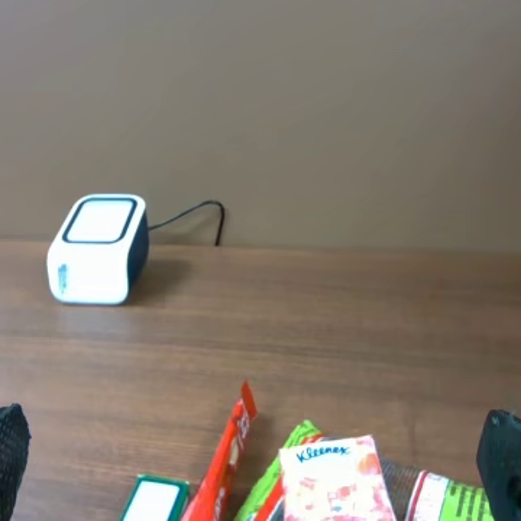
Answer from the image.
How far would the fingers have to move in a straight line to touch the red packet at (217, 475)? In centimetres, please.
Close to 19.3 centimetres.
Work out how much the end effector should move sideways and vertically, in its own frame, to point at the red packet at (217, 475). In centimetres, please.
Move 2.1 centimetres left and 15.1 centimetres down.
